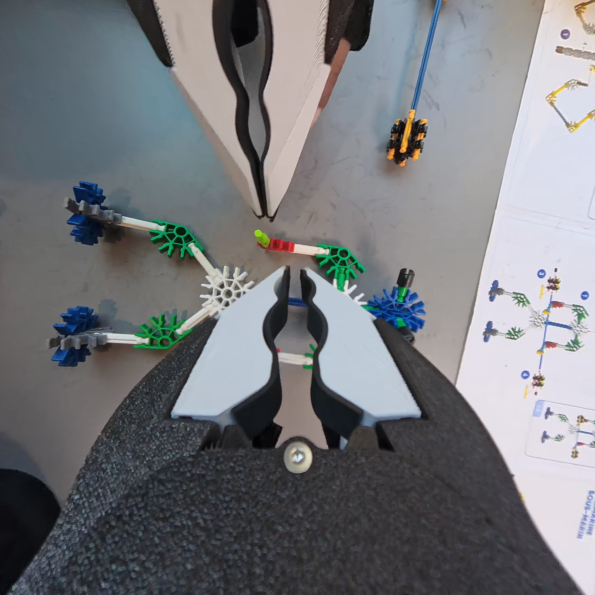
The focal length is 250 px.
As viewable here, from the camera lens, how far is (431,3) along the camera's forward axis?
0.175 m

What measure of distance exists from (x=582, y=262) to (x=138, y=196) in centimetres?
33.0

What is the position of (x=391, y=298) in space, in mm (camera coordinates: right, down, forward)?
(60, 1, 159)

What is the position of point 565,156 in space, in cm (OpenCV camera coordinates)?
(19.6, -10.3, 18.3)

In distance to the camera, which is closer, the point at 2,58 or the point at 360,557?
the point at 360,557

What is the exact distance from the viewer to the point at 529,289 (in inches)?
7.41

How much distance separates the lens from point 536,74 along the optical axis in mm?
179

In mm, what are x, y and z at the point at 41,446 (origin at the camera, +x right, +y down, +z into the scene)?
(-188, 109, 183)

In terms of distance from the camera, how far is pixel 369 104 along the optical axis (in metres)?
0.177

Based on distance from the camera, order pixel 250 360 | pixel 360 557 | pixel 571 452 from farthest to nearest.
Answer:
1. pixel 571 452
2. pixel 250 360
3. pixel 360 557

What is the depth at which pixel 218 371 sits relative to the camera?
75 millimetres

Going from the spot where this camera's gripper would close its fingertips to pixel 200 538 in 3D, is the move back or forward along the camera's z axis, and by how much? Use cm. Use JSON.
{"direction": "back", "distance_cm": 11.1}

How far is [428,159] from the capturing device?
0.594 ft

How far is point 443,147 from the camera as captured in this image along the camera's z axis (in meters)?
0.181

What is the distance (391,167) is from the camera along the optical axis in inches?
7.11

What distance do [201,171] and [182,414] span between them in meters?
0.168

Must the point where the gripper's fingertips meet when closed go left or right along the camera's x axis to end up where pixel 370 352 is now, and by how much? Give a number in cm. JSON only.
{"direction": "right", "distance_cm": 2.4}

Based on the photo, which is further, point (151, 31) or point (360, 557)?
point (151, 31)

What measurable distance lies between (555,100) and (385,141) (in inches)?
4.97

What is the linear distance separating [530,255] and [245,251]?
0.695 feet

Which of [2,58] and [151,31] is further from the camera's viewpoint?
[2,58]

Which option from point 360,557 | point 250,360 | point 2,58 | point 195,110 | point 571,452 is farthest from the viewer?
point 571,452

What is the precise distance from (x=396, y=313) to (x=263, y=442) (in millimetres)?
134

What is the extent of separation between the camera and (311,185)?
180 mm

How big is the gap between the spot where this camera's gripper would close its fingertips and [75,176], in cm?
17.1

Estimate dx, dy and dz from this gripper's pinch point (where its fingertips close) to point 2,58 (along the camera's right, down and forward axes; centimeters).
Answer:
(-19.8, -14.6, 1.5)

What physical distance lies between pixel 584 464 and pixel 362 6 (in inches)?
13.07
